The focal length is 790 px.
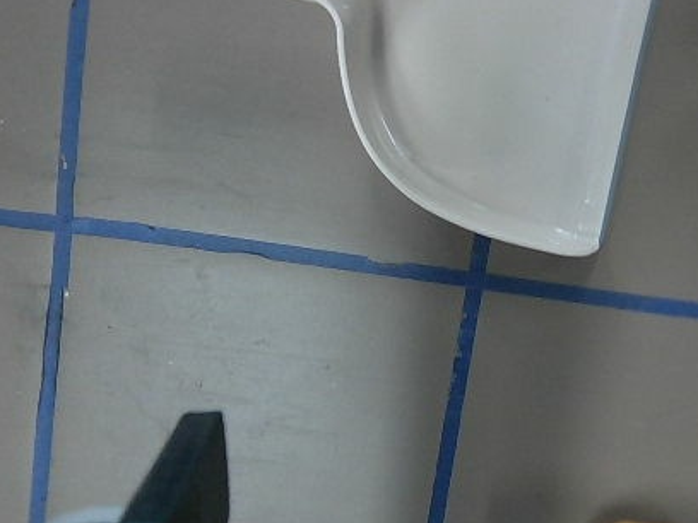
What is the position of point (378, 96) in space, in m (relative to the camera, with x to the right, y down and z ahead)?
(0.017, -0.094, 0.449)

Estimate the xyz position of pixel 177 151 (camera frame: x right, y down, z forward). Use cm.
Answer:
(-9.6, -6.2, 45.0)

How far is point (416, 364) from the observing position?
459 millimetres

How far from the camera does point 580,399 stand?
0.458 m

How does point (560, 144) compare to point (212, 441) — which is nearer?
point (212, 441)

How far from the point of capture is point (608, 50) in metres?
0.434

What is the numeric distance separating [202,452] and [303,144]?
1.099 feet

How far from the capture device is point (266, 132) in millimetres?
449

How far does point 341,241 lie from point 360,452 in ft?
0.406

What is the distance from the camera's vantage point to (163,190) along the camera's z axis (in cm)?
45.2

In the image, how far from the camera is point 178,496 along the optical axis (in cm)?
11.6

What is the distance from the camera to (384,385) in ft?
1.511

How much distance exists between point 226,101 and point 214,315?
0.121 metres

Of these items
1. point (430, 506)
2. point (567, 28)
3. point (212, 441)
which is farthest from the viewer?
point (430, 506)

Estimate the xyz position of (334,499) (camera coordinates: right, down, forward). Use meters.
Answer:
(-0.008, 0.140, 0.467)

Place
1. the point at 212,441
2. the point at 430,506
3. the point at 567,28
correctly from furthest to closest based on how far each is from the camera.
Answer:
the point at 430,506, the point at 567,28, the point at 212,441

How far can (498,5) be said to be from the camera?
43.4 cm

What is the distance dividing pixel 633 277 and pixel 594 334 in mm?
40

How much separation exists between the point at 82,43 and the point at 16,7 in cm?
4.0

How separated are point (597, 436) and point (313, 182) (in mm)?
223

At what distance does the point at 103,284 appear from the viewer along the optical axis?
17.99 inches

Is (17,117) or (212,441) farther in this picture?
(17,117)
